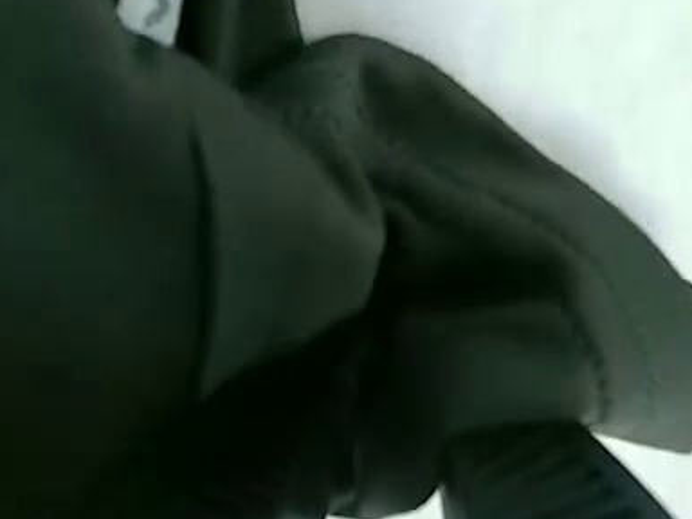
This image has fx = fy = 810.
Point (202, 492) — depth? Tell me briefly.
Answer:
Somewhere near 4 inches.
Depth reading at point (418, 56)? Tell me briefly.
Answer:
Depth: 4 inches.
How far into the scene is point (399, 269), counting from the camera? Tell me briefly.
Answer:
5 inches, roughly.
